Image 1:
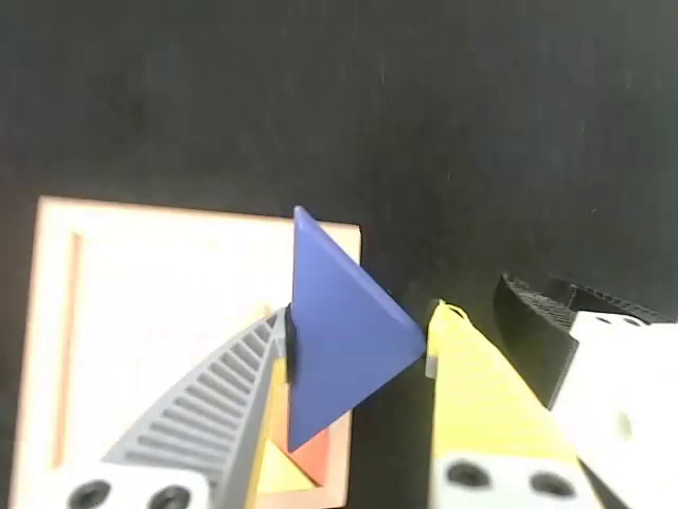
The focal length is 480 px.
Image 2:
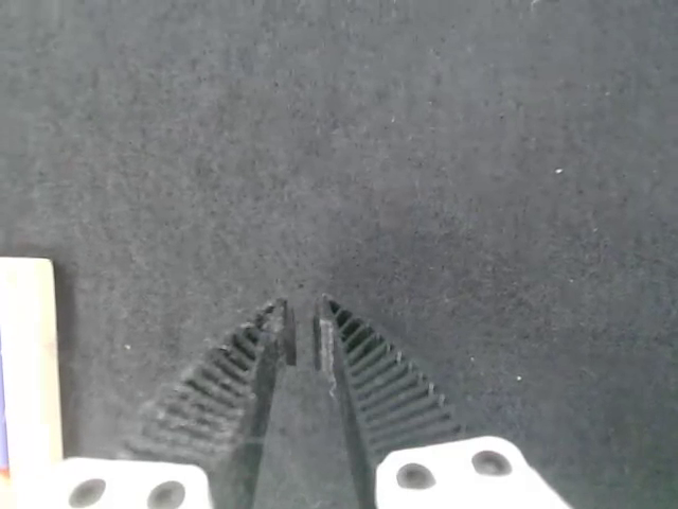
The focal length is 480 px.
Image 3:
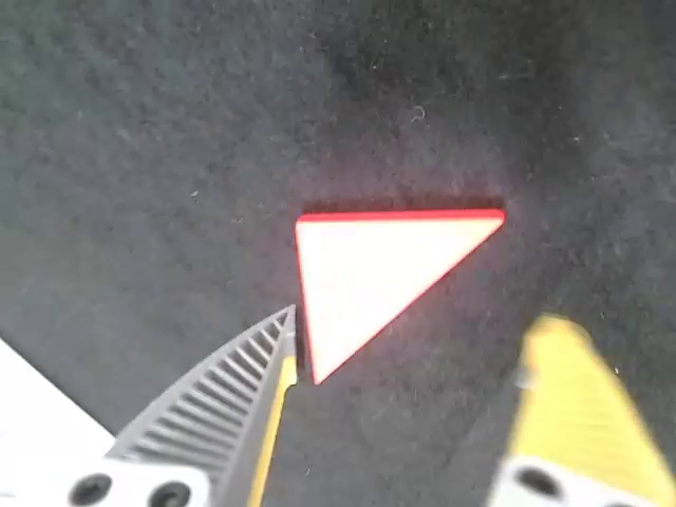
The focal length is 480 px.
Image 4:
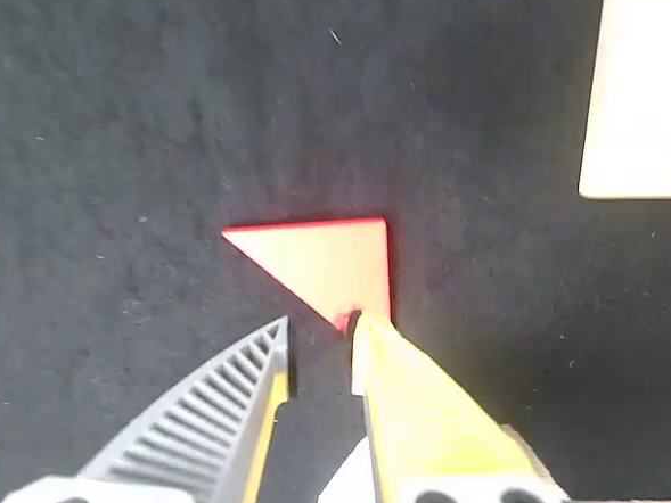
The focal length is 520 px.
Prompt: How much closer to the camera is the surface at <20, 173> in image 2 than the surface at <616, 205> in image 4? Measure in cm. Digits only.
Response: 8.6

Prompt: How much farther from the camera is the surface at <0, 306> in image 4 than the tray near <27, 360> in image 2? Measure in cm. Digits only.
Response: 10.9

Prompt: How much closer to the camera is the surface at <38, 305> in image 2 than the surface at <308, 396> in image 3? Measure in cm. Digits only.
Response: 7.4

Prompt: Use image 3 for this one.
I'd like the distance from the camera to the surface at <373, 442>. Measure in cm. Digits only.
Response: 21.2

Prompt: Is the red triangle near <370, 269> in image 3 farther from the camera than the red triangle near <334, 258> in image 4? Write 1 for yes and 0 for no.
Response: 0

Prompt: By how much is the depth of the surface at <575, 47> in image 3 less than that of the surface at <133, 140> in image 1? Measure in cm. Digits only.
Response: 5.0

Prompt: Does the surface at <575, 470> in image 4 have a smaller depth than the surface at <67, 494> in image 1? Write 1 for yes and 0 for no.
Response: 0

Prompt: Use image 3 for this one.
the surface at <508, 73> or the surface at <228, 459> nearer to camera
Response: surface at <228, 459>

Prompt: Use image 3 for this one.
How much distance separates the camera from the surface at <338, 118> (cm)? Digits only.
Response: 16.3

